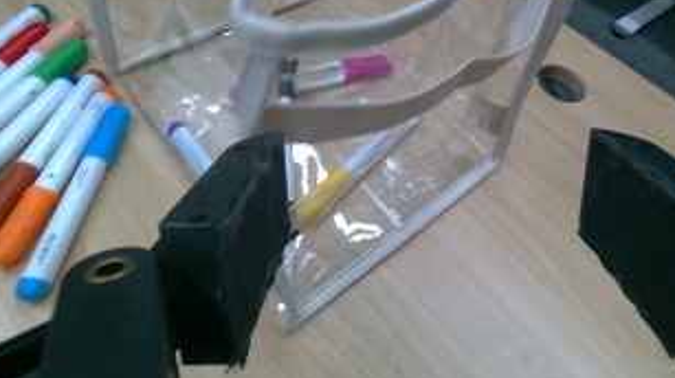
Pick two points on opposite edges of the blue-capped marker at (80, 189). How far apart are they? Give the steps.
Actual size ≈ 13.1 cm
Edge pixels: (26, 300), (121, 107)
Size in pixels = sqrt((121 - 26)^2 + (300 - 107)^2) = 215 px
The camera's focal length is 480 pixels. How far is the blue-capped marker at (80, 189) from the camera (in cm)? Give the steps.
Depth = focal length * actual size / size in pixels = 480 * 13.1 / 215 = 29.2 cm
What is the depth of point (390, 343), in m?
0.28
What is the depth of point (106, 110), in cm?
33.1
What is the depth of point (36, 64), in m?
0.34
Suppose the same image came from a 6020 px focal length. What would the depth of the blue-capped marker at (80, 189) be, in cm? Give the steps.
Depth = focal length * actual size / size in pixels = 6020 * 13.1 / 215 = 366.8 cm
